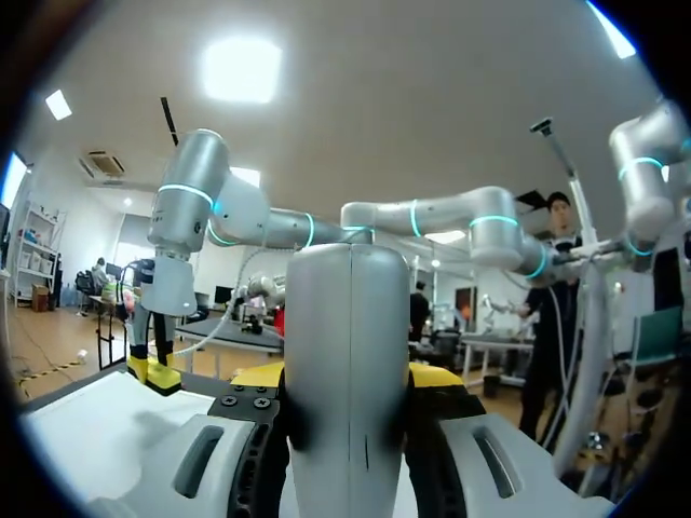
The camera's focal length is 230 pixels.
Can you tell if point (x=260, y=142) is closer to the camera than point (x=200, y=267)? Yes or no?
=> Yes.
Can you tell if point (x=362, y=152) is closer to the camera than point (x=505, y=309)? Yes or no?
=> Yes.
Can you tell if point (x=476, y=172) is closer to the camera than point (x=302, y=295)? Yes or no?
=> No.
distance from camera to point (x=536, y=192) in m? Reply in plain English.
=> The picture puts point (x=536, y=192) at a depth of 2.22 m.
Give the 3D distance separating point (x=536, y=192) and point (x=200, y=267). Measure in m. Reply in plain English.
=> Point (x=536, y=192) and point (x=200, y=267) sit about 5.97 m from each other.
